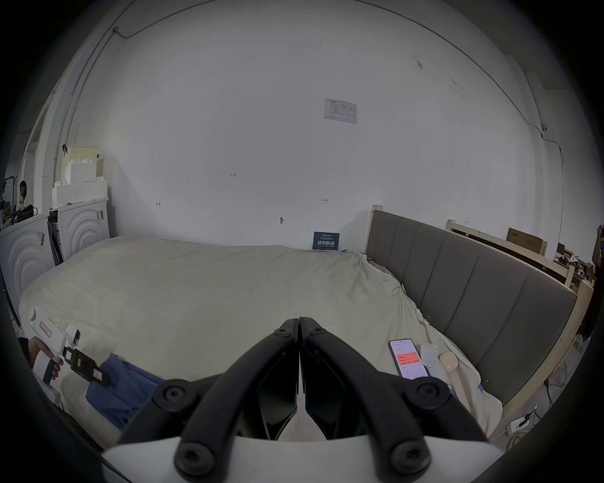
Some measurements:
distance from camera to pixel (350, 322)?
A) 493 mm
B) 714 mm
C) 340 mm
D) 1034 mm
Answer: A
Could you check if pixel (344, 311) is closer to the camera than 900 mm?
A) No
B) Yes
Answer: B
Depth of pixel (373, 294) from the viewer?
A) 639 mm
B) 441 mm
Answer: A
Determine the distance from pixel (162, 346) to pixel (379, 131).
A) 1536 mm
B) 334 mm
C) 3294 mm
D) 716 mm
Answer: A
Depth reading at pixel (209, 123)?
A) 2023 mm
B) 940 mm
C) 4355 mm
Answer: B
I'd like the distance from the camera to pixel (379, 131).
A) 1940 mm
B) 1017 mm
C) 3700 mm
Answer: B
Which is at less depth: pixel (207, 141) or pixel (162, 346)?
A) pixel (207, 141)
B) pixel (162, 346)
Answer: B
How long would a straight line from pixel (209, 123) to pixel (207, 141) be?
A) 137 mm
B) 77 mm
Answer: A
